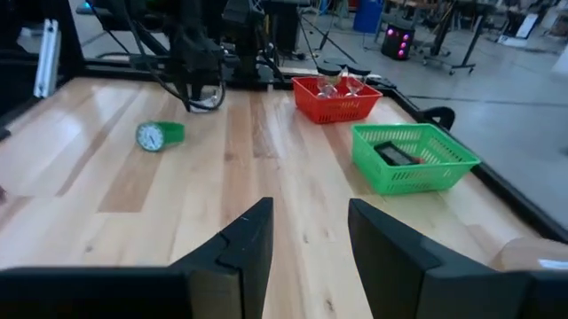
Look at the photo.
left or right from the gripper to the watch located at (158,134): left
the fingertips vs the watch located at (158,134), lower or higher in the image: lower
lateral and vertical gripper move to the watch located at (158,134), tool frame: left 19.2 cm, down 5.3 cm
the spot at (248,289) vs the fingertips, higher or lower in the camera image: lower
